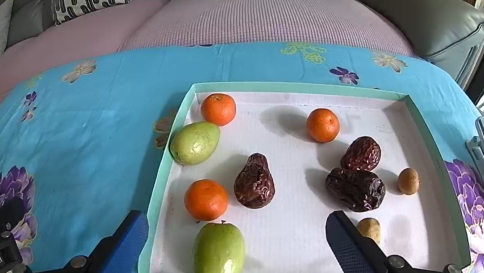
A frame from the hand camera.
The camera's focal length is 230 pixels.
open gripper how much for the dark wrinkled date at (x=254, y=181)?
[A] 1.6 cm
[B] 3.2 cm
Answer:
B
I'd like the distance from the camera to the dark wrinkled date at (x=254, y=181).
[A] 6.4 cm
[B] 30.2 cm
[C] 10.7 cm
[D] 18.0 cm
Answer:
D
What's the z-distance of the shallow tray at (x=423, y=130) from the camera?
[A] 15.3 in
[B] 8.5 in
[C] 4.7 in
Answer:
B
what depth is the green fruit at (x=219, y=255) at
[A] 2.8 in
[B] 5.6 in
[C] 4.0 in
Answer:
B
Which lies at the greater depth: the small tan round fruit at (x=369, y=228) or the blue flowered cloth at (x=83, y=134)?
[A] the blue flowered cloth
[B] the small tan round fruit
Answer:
A
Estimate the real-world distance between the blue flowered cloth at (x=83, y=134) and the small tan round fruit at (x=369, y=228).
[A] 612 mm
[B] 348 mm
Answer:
B
